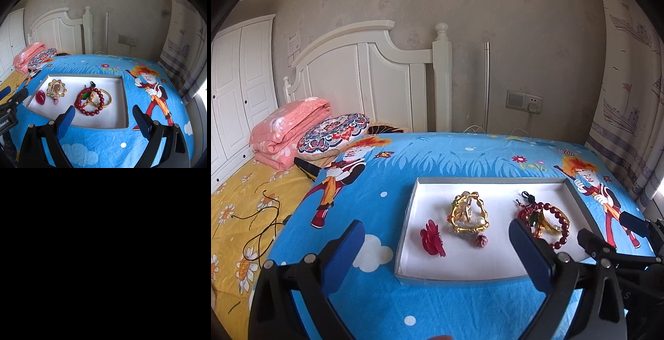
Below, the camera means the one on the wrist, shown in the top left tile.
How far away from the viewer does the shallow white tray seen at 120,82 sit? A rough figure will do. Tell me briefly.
About 264 mm.
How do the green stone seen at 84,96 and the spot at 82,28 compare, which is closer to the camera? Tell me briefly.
The green stone seen at 84,96 is nearer.
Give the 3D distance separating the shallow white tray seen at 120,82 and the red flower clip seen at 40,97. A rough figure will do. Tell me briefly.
I get 267 mm.
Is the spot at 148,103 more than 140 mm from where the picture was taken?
yep
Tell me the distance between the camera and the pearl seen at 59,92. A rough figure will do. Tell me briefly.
It's roughly 220 mm from the lens.
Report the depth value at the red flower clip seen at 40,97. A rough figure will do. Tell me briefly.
Roughly 188 mm from the viewpoint.
